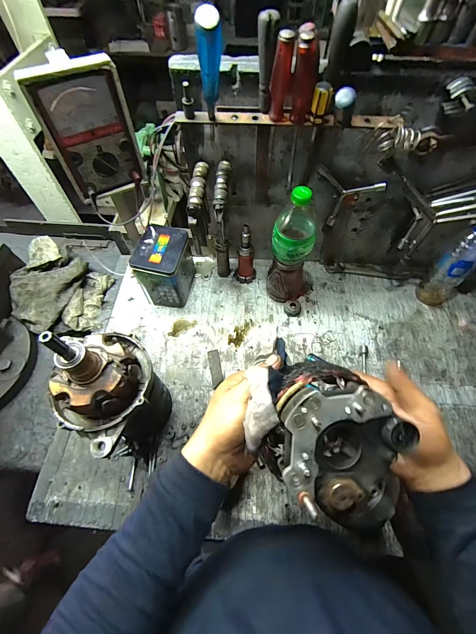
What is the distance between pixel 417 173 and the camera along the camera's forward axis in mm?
500

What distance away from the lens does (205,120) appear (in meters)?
0.426

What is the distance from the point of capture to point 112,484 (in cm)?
49.1

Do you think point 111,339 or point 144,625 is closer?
point 144,625

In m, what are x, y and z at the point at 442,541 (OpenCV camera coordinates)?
(0.206, 0.227, 0.287)

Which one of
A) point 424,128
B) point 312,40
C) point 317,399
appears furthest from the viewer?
point 424,128

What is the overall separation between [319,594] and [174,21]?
9.164 feet

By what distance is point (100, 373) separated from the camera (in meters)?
0.363

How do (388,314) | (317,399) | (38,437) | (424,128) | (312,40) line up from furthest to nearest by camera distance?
(388,314)
(38,437)
(424,128)
(312,40)
(317,399)

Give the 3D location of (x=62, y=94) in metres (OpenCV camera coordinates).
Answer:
(-0.239, -0.303, 0.387)

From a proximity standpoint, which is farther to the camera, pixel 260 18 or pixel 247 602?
pixel 260 18

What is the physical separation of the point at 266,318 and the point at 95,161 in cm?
43.2

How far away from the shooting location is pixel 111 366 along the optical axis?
0.369 m

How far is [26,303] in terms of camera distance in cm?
63.4

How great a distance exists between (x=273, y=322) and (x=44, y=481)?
20.56 inches

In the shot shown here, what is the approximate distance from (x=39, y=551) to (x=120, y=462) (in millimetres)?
1032

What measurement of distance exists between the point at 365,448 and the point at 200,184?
44.8 cm

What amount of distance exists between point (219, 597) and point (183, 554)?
50 millimetres

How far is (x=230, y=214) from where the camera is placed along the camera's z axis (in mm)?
621

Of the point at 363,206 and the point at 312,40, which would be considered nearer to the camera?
the point at 312,40

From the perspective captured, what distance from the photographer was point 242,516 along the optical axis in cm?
46.3

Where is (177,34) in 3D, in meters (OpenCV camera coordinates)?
(-0.414, -1.924, 1.931)

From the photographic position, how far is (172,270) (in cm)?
56.3
